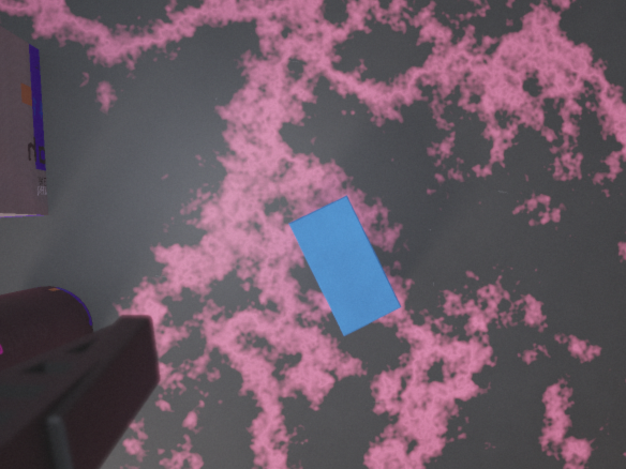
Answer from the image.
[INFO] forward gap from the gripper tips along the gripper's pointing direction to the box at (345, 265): 21cm.
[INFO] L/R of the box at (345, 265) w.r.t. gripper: Left.
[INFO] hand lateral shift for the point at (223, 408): Left 11cm.
